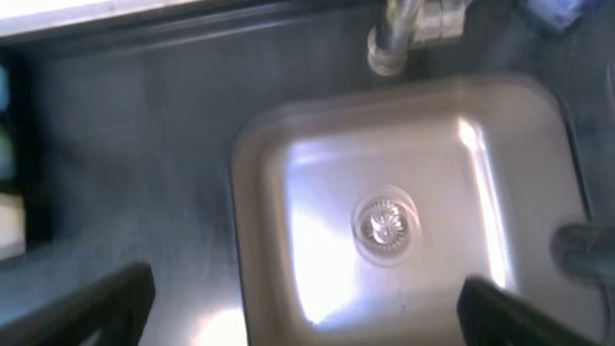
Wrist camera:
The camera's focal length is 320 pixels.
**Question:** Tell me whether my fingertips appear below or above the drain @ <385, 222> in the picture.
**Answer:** Below.

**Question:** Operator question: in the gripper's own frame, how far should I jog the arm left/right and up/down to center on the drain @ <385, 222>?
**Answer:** Right by 9.7 centimetres, then down by 16.6 centimetres.

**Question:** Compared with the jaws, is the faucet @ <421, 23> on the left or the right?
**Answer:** Right.

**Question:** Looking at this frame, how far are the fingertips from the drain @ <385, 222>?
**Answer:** About 32.2 centimetres.

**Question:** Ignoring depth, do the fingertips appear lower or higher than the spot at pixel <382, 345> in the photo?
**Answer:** Higher.

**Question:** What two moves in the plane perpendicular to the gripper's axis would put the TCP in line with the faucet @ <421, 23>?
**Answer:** Right by 12.0 centimetres, then up by 6.1 centimetres.

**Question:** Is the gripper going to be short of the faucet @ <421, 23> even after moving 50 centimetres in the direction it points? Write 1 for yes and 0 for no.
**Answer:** 0

